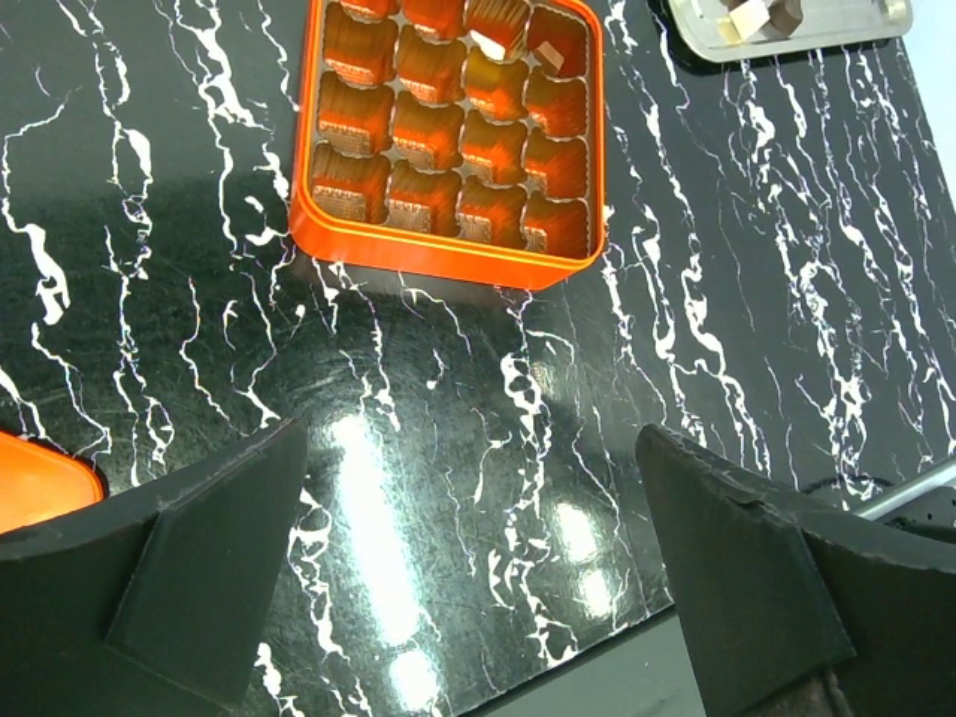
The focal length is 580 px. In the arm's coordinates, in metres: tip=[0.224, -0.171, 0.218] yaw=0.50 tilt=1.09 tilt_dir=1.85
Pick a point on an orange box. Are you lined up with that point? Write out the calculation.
Orange box: at (453, 193)
Where the gripper would land, going straight down: (336, 455)
Offset right in the picture ≈ 0.055 m
Offset up in the picture ≈ 0.158 m
Picture right, in the arm's axes = (cos(yaw), sin(yaw)) = (cos(0.50), sin(0.50)) = (0.878, 0.479)
Picture up, in the arm's axes = (-sin(yaw), cos(yaw)) = (-0.479, 0.878)
Move = offset right · picture right + offset up · picture up = 0.055 · (0.878, 0.479) + 0.158 · (-0.479, 0.878) = (-0.027, 0.165) m
New position = tip + move = (0.224, -0.171) + (-0.027, 0.165) = (0.197, -0.006) m
Distance to move = √((-0.027)² + 0.165²) = 0.167 m
Lined up (within 0.02 m)? 0.167 ≥ 0.02, so no
